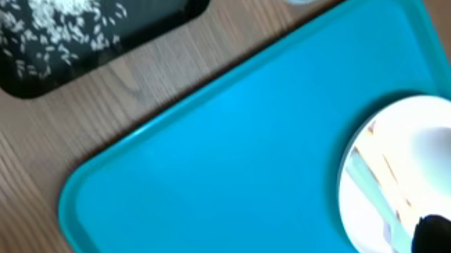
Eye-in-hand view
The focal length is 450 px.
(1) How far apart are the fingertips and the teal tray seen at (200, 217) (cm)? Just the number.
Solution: 35.1
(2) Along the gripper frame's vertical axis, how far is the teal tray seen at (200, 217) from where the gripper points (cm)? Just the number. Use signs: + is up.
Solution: -24.1
